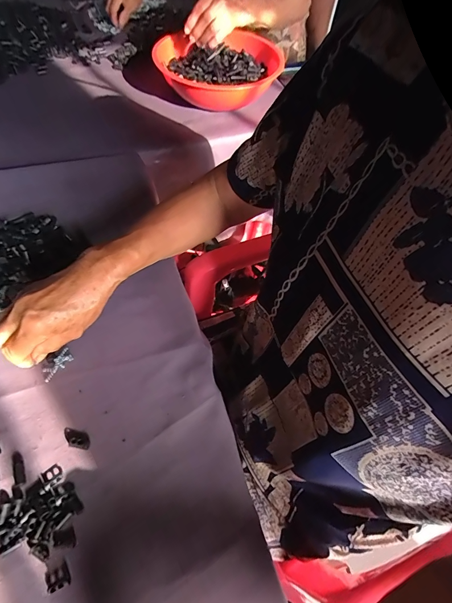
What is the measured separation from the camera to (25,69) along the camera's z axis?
703 millimetres

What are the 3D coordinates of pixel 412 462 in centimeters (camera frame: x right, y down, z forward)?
(11.8, 10.2, 20.5)

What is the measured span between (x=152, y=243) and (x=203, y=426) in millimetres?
205

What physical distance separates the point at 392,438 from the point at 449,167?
162mm

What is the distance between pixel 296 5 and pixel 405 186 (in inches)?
32.50

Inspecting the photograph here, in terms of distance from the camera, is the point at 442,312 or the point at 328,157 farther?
the point at 328,157

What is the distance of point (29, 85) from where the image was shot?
69.0cm

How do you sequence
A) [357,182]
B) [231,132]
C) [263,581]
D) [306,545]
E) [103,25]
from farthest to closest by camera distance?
[103,25] → [231,132] → [306,545] → [263,581] → [357,182]

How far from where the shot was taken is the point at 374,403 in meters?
0.217

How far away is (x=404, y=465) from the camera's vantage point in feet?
0.690

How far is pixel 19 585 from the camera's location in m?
0.255

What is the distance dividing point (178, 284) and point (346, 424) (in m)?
0.261

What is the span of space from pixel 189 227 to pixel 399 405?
0.289m

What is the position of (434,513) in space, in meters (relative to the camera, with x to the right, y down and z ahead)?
(0.144, 0.146, 0.224)

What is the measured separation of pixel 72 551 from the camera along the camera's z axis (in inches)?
10.56

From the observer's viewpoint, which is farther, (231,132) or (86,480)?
(231,132)

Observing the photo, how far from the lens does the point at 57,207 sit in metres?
0.481

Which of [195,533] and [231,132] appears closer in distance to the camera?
[195,533]

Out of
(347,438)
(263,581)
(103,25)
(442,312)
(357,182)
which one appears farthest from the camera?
(103,25)

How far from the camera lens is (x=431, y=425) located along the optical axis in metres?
0.190

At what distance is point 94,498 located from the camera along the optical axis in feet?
0.944

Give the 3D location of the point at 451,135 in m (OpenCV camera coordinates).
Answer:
(0.108, -0.080, 0.156)

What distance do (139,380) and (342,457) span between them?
21.1 cm
